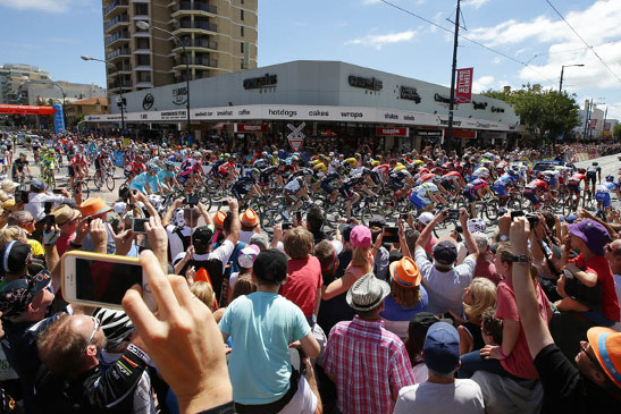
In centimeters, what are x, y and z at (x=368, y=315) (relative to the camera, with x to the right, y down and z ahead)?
(39, 73, 246)

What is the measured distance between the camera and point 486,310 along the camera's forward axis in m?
2.80

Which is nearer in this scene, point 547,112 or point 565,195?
point 565,195

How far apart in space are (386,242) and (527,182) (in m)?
14.0

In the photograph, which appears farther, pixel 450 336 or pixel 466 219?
pixel 466 219

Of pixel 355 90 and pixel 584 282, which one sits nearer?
pixel 584 282

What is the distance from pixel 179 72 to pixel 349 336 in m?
62.0

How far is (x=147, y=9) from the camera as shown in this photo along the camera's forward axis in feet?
189

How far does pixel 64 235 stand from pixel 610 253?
6.09 m

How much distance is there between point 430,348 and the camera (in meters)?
2.02

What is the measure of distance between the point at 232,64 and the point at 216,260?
60.0 meters

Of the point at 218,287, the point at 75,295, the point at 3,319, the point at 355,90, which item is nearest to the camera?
the point at 75,295

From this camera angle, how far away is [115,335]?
2.11 metres

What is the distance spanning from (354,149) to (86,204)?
2698cm

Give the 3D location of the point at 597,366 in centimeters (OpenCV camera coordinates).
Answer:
(139, 77, 173)

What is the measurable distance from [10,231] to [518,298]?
15.4 ft

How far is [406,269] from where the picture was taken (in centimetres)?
301

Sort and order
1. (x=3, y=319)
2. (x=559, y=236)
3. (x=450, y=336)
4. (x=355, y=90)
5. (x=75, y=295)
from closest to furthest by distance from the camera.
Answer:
(x=75, y=295), (x=450, y=336), (x=3, y=319), (x=559, y=236), (x=355, y=90)

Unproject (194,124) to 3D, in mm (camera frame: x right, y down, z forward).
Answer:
(-12259, -8862, 38585)

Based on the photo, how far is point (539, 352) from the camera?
183cm

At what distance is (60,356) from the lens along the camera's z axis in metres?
1.86

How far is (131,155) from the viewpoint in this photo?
21.9 metres

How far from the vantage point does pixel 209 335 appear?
37.8 inches
